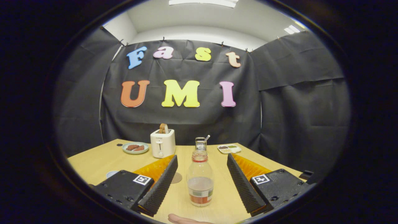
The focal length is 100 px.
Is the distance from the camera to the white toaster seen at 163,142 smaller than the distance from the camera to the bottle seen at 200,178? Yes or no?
no
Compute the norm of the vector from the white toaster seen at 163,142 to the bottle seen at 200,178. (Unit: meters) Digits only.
0.395
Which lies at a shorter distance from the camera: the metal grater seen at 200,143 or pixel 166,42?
metal grater seen at 200,143
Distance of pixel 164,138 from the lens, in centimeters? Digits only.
50.5
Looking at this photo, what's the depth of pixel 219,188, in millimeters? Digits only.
277
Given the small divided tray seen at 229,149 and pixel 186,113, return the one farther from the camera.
pixel 186,113
